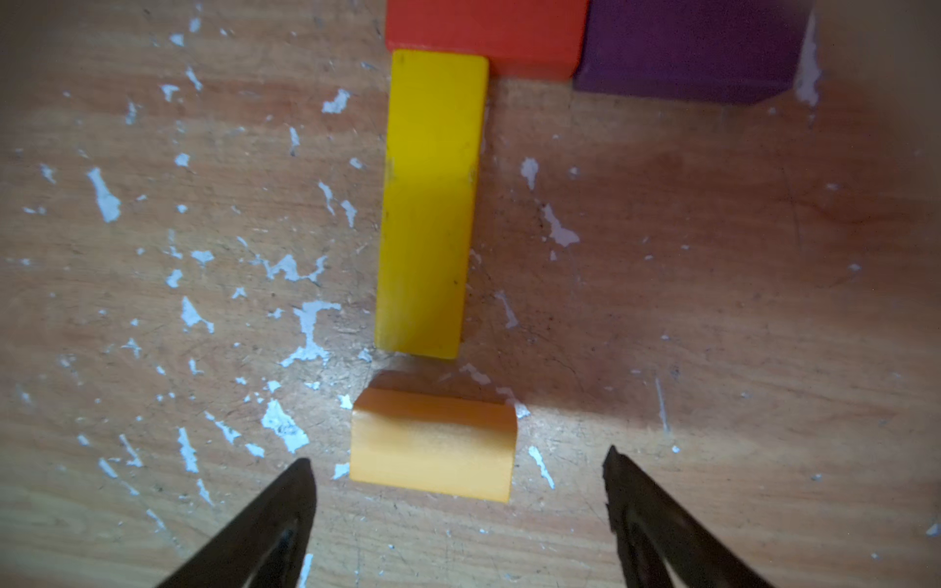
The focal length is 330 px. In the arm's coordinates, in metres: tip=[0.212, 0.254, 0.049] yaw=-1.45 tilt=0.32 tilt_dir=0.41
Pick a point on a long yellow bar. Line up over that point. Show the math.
Long yellow bar: pixel (439, 82)
Where the gripper would land: (468, 430)
Error right in the image ~ -0.010 m
Error up in the image ~ 0.106 m
Image right, in the arm's axes = (cos(yaw), sin(yaw)) = (cos(-1.45), sin(-1.45)) = (0.121, -0.993)
Image up, in the arm's axes = (-sin(yaw), cos(yaw)) = (0.993, 0.121)
Move = error right * image right + error up * image up = -0.010 * (0.121, -0.993) + 0.106 * (0.993, 0.121) = (0.104, 0.023) m
New position = tip + move = (0.212, 0.254) + (0.104, 0.023) = (0.316, 0.277) m
Length of the move = sqrt(0.104**2 + 0.023**2) = 0.107 m
Lined up before moving (within 0.02 m)? 0.107 >= 0.02, so no
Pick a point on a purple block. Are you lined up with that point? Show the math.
Purple block: pixel (694, 50)
Where the gripper would land: (468, 430)
Error right in the image ~ 0.063 m
Error up in the image ~ 0.112 m
Image right, in the arm's axes = (cos(yaw), sin(yaw)) = (cos(-1.45), sin(-1.45)) = (0.121, -0.993)
Image up, in the arm's axes = (-sin(yaw), cos(yaw)) = (0.993, 0.121)
Move = error right * image right + error up * image up = 0.063 * (0.121, -0.993) + 0.112 * (0.993, 0.121) = (0.119, -0.049) m
New position = tip + move = (0.212, 0.254) + (0.119, -0.049) = (0.331, 0.205) m
Length of the move = sqrt(0.119**2 + (-0.049)**2) = 0.129 m
Lined up (within 0.02 m)? 0.129 >= 0.02, so no
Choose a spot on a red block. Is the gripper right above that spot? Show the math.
Red block: pixel (527, 33)
Where the gripper would land: (468, 430)
Error right in the image ~ 0.016 m
Error up in the image ~ 0.118 m
Image right, in the arm's axes = (cos(yaw), sin(yaw)) = (cos(-1.45), sin(-1.45)) = (0.121, -0.993)
Image up, in the arm's axes = (-sin(yaw), cos(yaw)) = (0.993, 0.121)
Move = error right * image right + error up * image up = 0.016 * (0.121, -0.993) + 0.118 * (0.993, 0.121) = (0.119, -0.002) m
New position = tip + move = (0.212, 0.254) + (0.119, -0.002) = (0.331, 0.252) m
Length of the move = sqrt(0.119**2 + (-0.002)**2) = 0.119 m
Lined up (within 0.02 m)? 0.119 >= 0.02, so no
